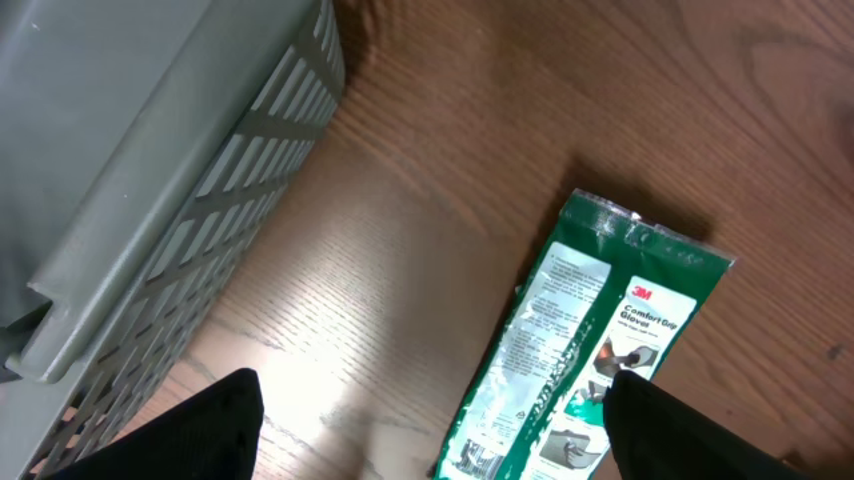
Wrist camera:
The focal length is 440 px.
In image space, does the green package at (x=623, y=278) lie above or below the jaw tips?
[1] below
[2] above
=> 2
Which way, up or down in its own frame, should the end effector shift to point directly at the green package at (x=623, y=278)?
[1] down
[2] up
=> 1
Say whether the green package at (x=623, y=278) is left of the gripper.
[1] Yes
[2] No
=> 2
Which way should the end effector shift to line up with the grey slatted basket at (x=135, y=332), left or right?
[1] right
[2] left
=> 2
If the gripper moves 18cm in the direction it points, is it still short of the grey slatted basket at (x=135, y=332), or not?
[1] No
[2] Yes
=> 1
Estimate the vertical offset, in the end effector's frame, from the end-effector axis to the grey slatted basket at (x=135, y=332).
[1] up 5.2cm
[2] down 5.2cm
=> 2
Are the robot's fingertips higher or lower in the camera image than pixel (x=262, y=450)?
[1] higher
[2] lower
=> 1
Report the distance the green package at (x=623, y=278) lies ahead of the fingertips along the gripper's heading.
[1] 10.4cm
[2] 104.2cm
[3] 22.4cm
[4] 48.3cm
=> 3
